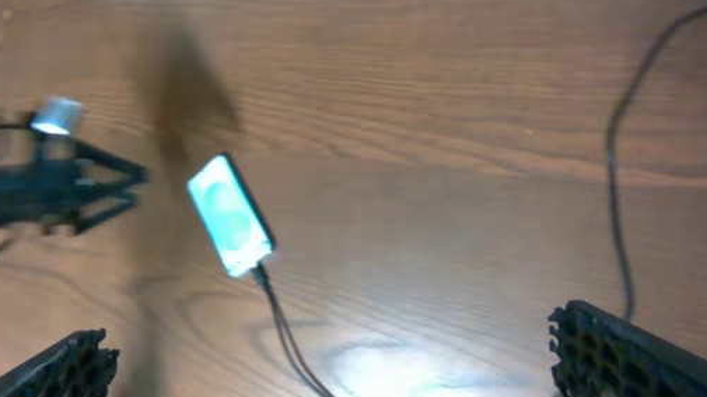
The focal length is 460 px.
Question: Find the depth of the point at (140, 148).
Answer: I'd say 63.0 cm.

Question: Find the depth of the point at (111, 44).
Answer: I'd say 68.5 cm.

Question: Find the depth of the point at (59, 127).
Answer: I'd say 42.7 cm.

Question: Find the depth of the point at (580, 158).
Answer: I'd say 42.7 cm.

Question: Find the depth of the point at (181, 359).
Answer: I'd say 55.8 cm.

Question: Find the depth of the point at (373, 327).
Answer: I'd say 47.5 cm.

